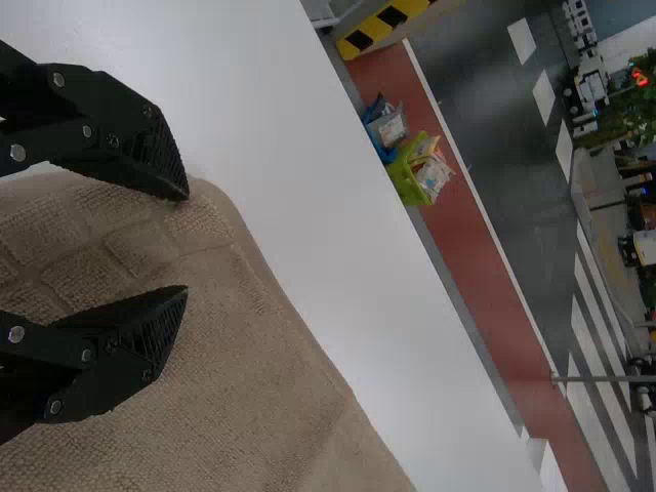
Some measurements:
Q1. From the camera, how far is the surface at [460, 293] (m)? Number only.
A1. 2.318

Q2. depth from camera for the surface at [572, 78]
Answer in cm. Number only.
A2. 811.9

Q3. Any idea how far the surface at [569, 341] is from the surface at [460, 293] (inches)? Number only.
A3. 88.9

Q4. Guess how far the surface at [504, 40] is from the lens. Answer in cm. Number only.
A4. 505.7

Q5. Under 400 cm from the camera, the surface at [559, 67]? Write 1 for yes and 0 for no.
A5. 0

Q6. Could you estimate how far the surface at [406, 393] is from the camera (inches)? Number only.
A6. 13.2

